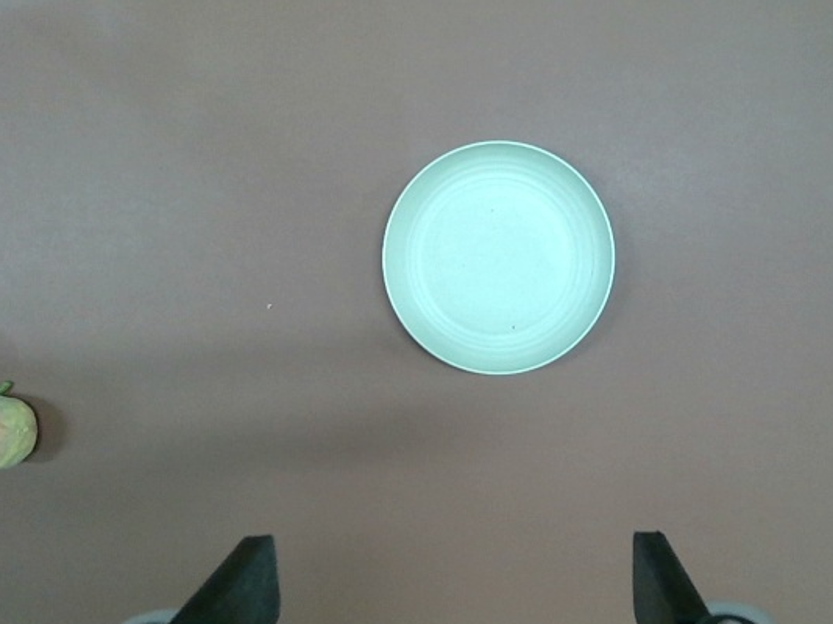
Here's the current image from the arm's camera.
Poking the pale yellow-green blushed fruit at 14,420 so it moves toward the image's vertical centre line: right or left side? left
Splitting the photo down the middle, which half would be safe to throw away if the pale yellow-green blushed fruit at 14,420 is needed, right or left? right
